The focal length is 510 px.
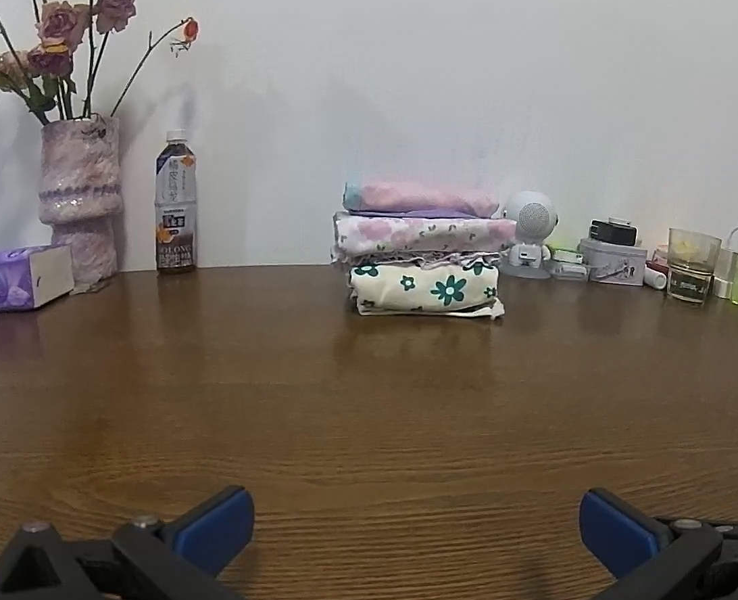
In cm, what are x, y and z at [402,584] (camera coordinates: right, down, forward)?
(1.1, 10.3, 16.1)

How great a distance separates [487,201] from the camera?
0.500 meters

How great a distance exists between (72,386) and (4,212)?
24.71 inches

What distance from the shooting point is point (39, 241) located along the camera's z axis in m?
0.731

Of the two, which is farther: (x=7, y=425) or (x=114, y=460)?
(x=7, y=425)

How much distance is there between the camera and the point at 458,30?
707 millimetres

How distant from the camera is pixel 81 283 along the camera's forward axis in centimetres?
62.6

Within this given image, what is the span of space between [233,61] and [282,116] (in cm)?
12.3

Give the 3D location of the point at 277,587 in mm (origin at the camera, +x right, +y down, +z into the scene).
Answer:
(-36, 102, 159)

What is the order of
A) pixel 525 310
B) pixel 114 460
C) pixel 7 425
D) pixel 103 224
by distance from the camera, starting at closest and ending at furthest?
1. pixel 114 460
2. pixel 7 425
3. pixel 525 310
4. pixel 103 224

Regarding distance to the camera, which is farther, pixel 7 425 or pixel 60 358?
pixel 60 358

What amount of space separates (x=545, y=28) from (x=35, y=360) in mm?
830

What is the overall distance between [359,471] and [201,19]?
742 mm

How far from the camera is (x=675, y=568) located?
0.065 metres

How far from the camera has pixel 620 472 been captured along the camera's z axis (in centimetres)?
23.1

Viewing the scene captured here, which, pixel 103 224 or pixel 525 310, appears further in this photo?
pixel 103 224

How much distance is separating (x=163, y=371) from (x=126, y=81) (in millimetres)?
583

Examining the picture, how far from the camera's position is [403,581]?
6.42 inches

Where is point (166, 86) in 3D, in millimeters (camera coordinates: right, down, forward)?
(-321, -342, 698)

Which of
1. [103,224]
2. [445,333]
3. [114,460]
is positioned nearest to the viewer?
[114,460]

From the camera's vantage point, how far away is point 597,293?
645 millimetres

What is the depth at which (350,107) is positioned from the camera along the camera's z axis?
2.390ft

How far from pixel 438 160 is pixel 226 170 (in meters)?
0.324
